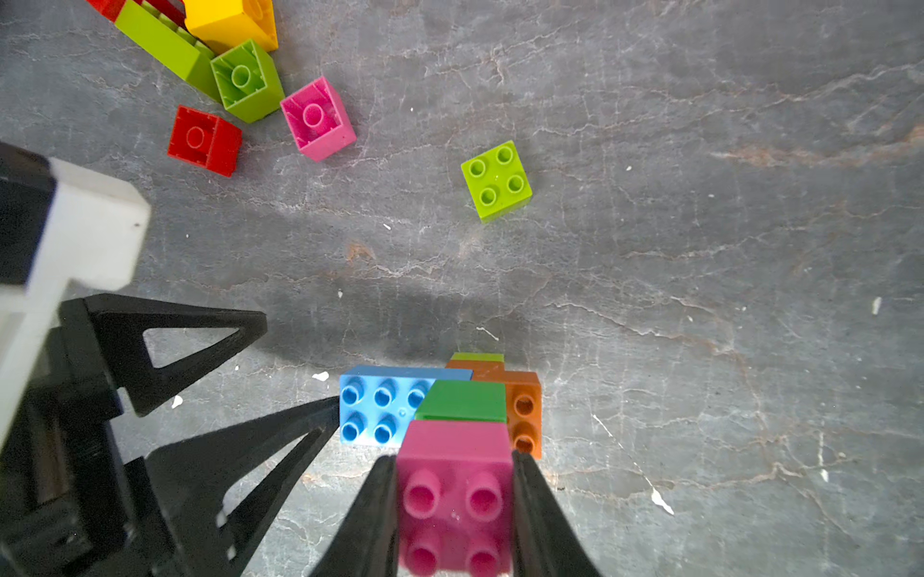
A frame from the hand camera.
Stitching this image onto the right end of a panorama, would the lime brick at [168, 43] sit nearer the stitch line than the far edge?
yes
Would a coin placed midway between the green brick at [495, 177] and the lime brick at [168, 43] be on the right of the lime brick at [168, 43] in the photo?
yes
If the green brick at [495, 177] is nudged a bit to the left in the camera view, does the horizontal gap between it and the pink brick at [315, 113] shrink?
yes
